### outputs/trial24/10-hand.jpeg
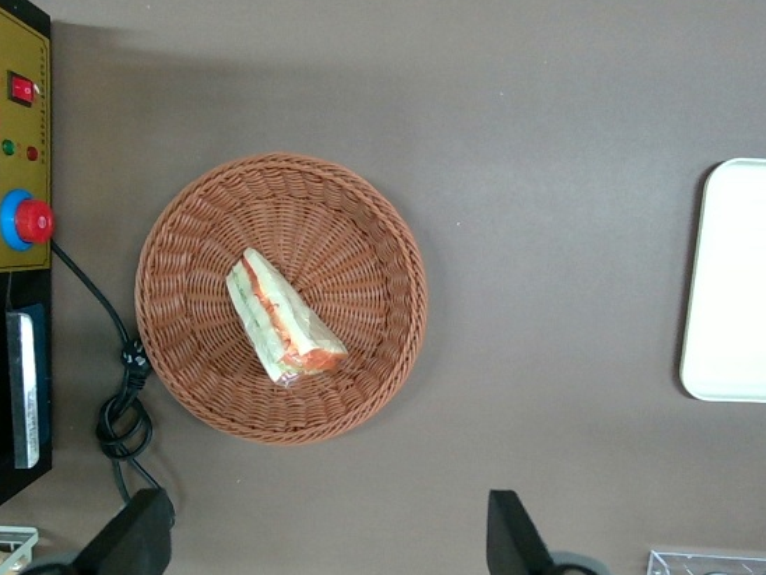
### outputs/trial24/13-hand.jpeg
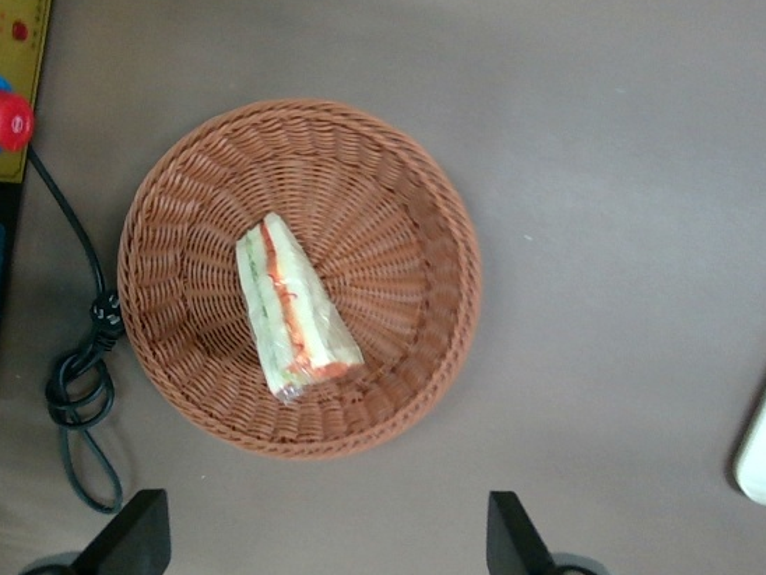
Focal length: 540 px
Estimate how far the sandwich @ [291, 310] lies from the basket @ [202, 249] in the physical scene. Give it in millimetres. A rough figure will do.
Best guess: 129 mm.
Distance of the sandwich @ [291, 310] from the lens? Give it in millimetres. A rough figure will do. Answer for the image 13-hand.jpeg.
Close to 397 mm.
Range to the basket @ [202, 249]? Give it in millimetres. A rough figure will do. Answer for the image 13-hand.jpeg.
Looks like 472 mm.
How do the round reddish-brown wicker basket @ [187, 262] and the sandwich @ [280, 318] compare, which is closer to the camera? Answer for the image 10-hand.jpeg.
Closer: the sandwich
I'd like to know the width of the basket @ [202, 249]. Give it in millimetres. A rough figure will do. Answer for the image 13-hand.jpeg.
289 mm or so.
